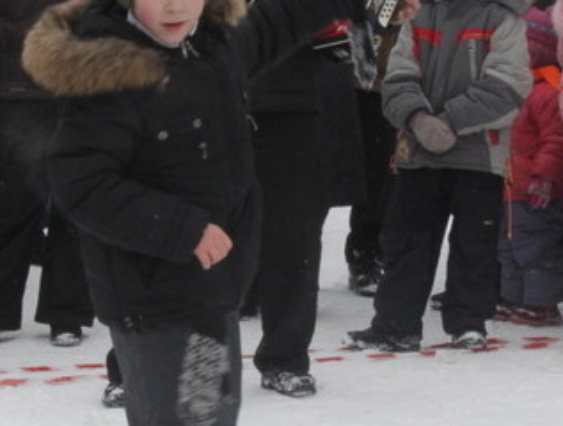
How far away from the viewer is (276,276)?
38.8ft

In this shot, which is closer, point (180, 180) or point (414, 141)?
point (180, 180)

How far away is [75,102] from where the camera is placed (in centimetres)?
764

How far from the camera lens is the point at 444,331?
45.1 ft

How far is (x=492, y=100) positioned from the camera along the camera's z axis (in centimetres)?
1298

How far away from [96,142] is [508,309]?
7.36 metres

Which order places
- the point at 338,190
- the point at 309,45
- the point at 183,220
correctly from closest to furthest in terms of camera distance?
the point at 183,220
the point at 309,45
the point at 338,190

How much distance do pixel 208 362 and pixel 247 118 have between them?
2.33 ft

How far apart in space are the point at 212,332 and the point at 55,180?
505 mm

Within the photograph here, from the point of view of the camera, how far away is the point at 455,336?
44.5 ft

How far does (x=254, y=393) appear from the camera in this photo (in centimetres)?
1212

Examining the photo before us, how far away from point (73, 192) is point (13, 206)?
6.43 metres

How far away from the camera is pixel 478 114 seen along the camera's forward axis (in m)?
13.0

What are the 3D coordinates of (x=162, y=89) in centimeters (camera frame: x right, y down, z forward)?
(-26, -27, 764)

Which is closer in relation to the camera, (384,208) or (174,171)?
(174,171)

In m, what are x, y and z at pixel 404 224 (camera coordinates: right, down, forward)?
(0.48, 0.04, 13.43)

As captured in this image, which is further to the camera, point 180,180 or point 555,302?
point 555,302

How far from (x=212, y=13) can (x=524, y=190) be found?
21.1ft

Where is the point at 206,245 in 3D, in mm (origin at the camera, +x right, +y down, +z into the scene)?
(-161, 71, 7474)

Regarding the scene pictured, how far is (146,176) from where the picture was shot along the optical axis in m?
7.69

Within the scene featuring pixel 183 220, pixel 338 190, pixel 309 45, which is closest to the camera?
pixel 183 220

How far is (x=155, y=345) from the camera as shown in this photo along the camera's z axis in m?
7.68

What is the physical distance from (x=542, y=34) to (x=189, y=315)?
694cm
